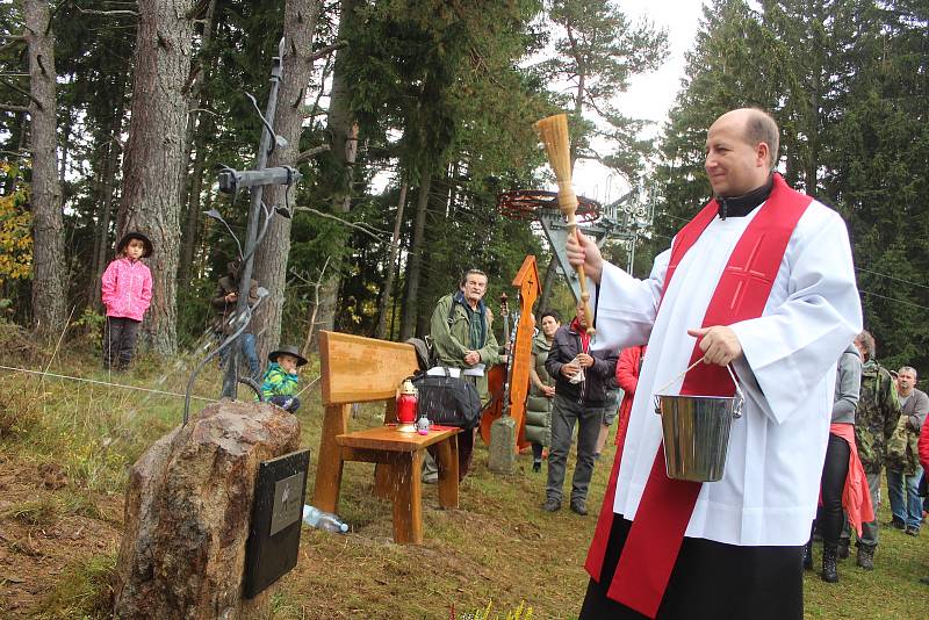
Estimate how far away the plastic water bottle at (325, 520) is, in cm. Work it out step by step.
Edges: (302, 513), (348, 531)
True span ~ 29.8 cm
Apparent span = sqrt((348 - 302)**2 + (531 - 513)**2) = 49 px
Focal length ~ 790 px
Depth = focal length * true span / apparent span = 790 * 29.8 / 49 = 480.4 cm
